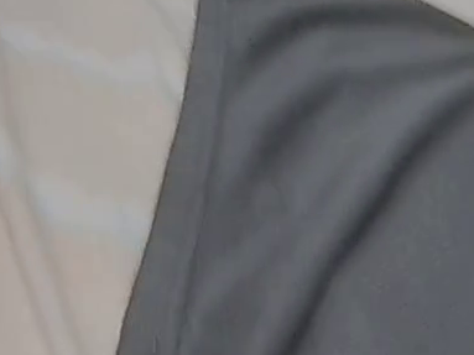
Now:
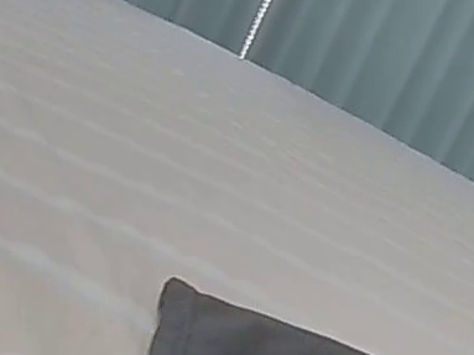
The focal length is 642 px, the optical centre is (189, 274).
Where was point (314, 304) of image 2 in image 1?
out of view
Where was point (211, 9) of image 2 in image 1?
out of view
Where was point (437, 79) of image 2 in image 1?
out of view
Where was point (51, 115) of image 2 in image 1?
out of view
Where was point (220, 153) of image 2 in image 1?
out of view
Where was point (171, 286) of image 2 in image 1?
out of view
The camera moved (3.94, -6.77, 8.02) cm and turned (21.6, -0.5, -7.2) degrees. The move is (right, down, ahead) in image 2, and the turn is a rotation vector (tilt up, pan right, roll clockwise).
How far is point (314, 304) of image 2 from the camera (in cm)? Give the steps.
In image 1: out of view, so can't triangulate
Depth by eye: about 38.6 cm
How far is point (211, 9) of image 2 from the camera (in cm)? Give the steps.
In image 1: out of view, so can't triangulate
Depth by eye: about 160.8 cm
